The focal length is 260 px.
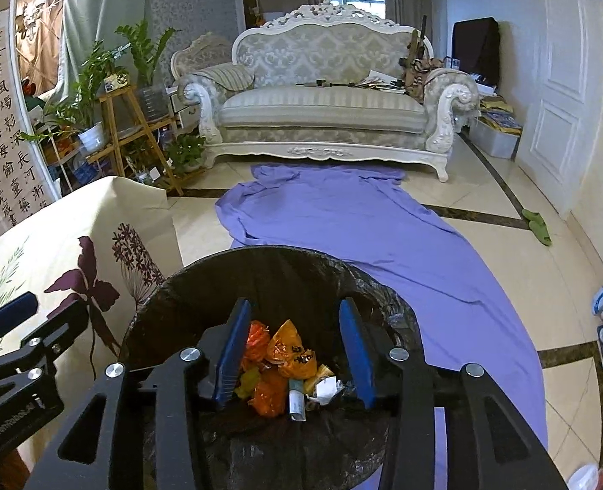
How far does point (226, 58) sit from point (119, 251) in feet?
12.872

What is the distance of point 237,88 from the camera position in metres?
1.561

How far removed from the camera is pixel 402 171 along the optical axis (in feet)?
4.885

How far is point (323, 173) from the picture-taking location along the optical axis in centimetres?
149.9

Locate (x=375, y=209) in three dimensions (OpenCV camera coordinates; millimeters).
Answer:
(365, -177, 1252)

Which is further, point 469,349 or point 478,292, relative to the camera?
point 478,292

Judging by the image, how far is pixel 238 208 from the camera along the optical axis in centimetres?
132.7

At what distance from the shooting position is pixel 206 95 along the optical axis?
138.6 cm

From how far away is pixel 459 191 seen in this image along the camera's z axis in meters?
1.368

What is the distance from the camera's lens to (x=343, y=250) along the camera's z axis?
1059mm

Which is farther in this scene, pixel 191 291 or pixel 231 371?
pixel 191 291

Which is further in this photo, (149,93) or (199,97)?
(199,97)

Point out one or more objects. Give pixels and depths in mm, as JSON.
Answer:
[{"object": "bin", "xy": [194, 277], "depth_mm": 280}, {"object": "ornate white sofa", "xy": [325, 108], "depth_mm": 1309}]

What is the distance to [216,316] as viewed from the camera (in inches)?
12.17

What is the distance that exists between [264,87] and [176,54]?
5.720 ft

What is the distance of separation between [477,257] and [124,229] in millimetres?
1233

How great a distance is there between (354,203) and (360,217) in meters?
0.109

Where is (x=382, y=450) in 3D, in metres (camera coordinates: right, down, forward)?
(0.061, 0.152, 0.142)
